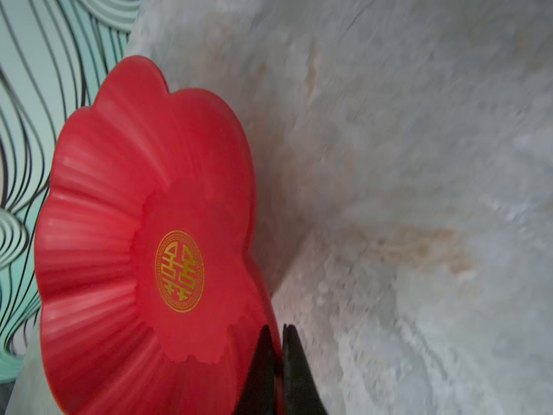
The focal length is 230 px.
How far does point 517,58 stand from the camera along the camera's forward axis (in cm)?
9.5

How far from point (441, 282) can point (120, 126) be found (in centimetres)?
22.1

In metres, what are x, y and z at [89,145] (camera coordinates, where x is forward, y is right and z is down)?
(0.184, -0.147, -0.046)

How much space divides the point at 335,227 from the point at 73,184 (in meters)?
0.21

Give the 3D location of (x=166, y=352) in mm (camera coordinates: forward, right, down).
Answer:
(181, -84, 104)

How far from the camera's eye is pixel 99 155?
0.18 metres

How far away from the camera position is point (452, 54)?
0.10 meters

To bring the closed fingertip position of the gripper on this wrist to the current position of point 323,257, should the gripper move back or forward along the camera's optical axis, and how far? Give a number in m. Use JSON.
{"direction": "forward", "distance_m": 0.038}

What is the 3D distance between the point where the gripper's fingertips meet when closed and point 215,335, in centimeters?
6.6

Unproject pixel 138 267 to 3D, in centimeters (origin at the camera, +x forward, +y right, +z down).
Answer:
(20.2, -11.9, 4.9)

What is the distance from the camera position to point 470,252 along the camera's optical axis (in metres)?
0.10

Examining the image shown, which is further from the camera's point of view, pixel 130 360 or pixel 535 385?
pixel 130 360

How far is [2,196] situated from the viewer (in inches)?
10.17

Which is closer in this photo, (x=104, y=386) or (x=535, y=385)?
(x=535, y=385)

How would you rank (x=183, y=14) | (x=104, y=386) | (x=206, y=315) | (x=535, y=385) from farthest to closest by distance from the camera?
(x=183, y=14) > (x=104, y=386) > (x=206, y=315) > (x=535, y=385)

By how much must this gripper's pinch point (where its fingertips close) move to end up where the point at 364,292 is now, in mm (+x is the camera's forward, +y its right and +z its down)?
(27, 46, -8)

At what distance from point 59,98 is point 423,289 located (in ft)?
1.17

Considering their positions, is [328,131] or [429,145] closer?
[429,145]

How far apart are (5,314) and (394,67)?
0.53 metres

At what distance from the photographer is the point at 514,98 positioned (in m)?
0.10

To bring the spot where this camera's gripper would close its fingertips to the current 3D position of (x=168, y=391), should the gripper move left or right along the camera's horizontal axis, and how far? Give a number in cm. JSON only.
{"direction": "left", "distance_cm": 7.5}

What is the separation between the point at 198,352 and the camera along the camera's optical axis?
15.5cm

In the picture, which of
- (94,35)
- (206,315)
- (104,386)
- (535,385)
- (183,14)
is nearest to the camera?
(535,385)

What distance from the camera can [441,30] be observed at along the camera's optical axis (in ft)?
0.35

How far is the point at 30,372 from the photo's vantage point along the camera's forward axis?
341 mm

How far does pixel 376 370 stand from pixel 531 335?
65 millimetres

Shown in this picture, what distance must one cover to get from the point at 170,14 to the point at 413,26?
201 millimetres
